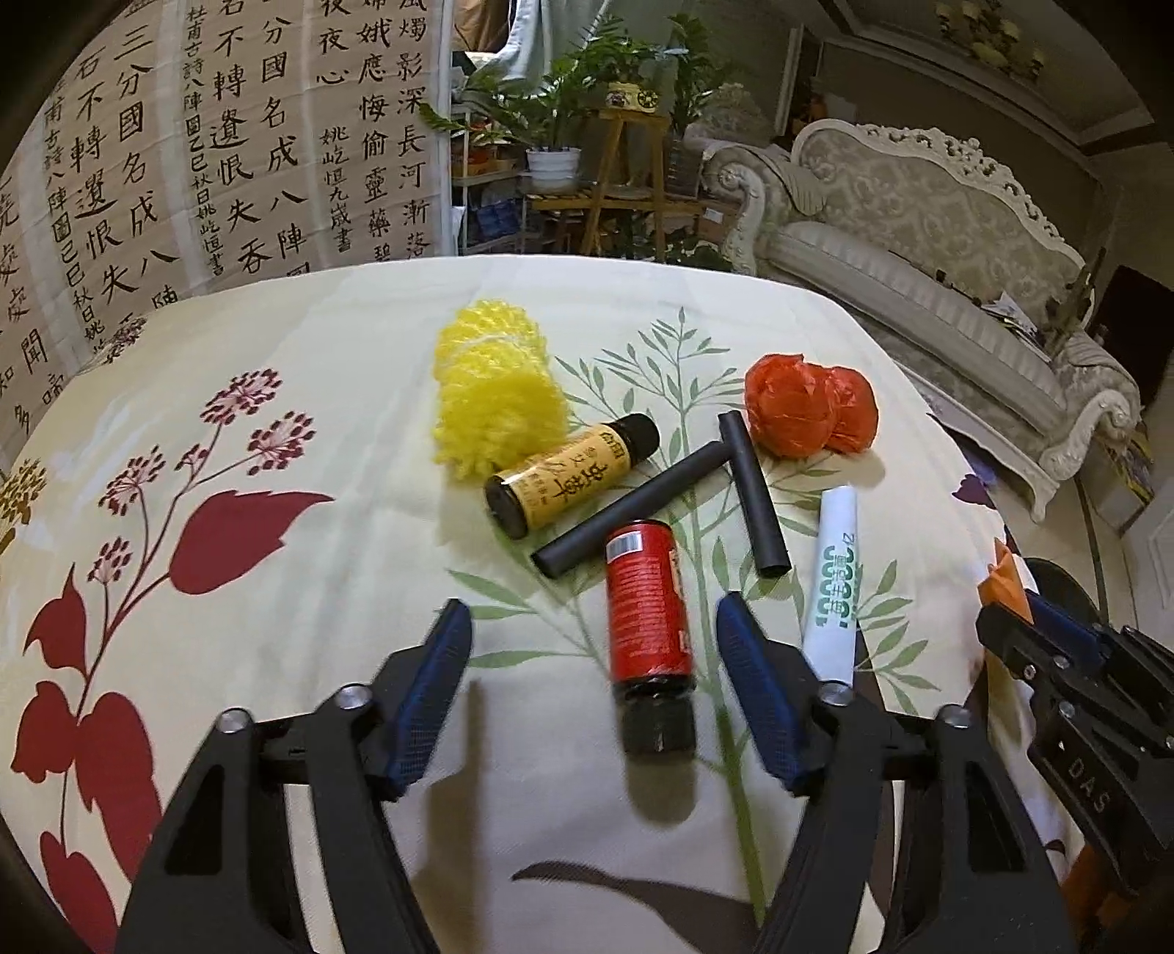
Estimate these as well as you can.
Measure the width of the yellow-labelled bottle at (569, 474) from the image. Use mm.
About 21 millimeters, judging by the image.
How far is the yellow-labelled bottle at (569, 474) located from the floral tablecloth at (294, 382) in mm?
Somewhere around 181 millimeters.
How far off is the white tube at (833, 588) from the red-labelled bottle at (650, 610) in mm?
About 73 millimeters.
